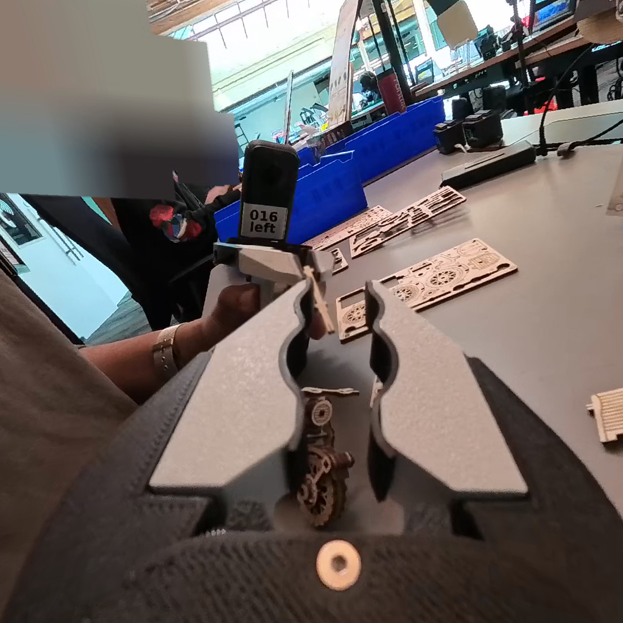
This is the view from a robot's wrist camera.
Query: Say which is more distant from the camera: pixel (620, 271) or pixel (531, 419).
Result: pixel (620, 271)
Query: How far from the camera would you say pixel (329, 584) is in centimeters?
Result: 4.9 centimetres
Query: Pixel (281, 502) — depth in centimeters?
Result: 21.3 centimetres
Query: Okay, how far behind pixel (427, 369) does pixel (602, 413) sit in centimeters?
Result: 7.2 centimetres
